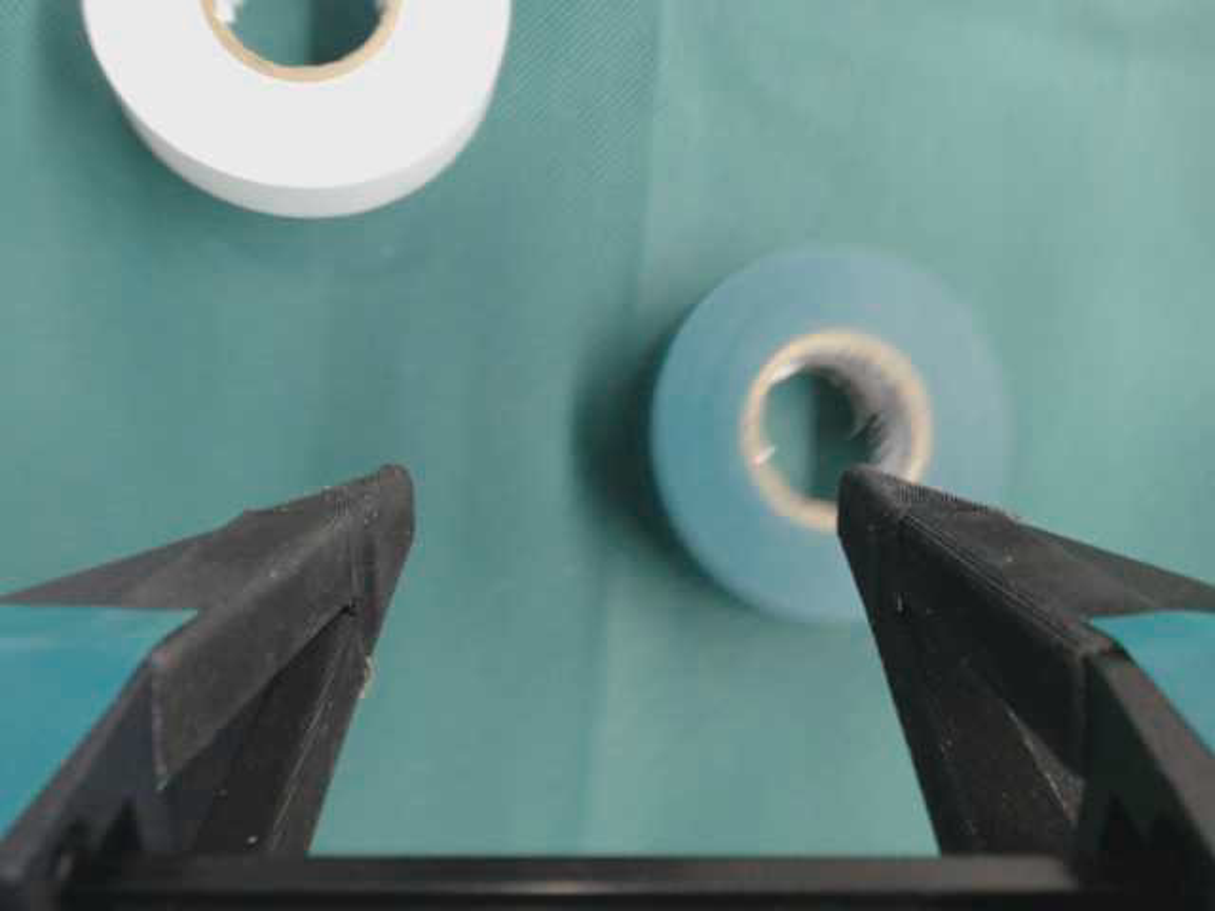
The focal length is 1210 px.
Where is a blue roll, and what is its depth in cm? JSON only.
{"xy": [855, 317], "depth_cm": 23.3}
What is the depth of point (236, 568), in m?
0.12
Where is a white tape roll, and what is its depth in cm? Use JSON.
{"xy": [338, 137], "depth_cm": 21.6}
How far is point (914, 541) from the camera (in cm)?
13.4
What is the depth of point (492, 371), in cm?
23.6
